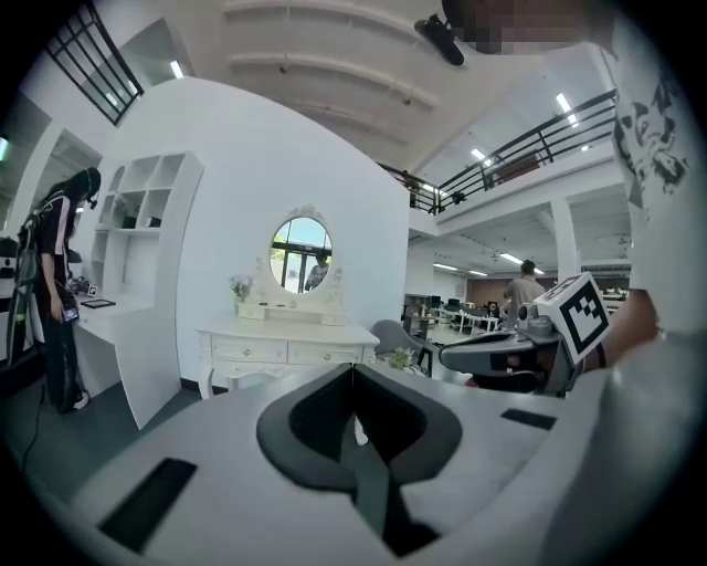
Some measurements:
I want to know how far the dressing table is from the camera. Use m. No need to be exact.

0.8 m.

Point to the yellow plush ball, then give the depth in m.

This image doesn't seem to have a yellow plush ball in it.

